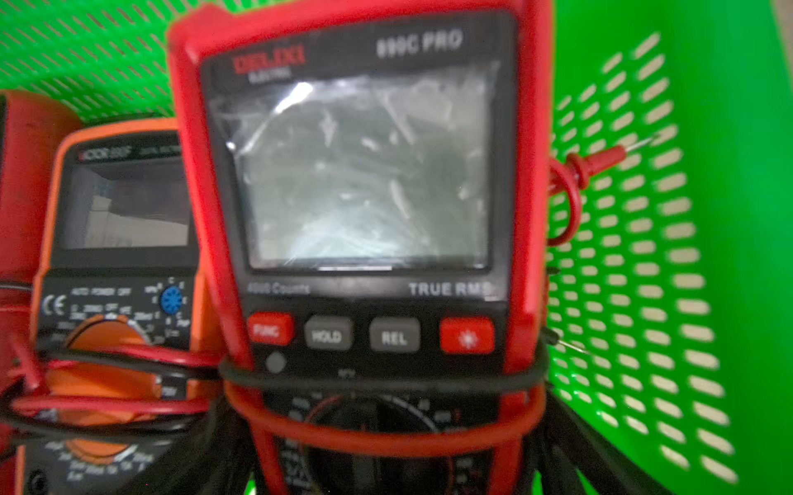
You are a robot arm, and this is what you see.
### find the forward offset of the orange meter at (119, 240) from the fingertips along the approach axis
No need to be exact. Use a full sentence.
The fingertips would draw level with the orange meter at (119, 240) after a forward move of 3 cm.

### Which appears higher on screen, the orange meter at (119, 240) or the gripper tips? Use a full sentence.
The orange meter at (119, 240) is higher in the photo.

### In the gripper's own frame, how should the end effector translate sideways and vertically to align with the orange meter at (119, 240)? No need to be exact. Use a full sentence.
The alignment correction needed for the orange meter at (119, 240) in the gripper's own frame is 10 cm to the left and 4 cm up.

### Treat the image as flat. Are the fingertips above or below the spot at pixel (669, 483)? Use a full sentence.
The fingertips appear above the spot at pixel (669, 483) in the image.

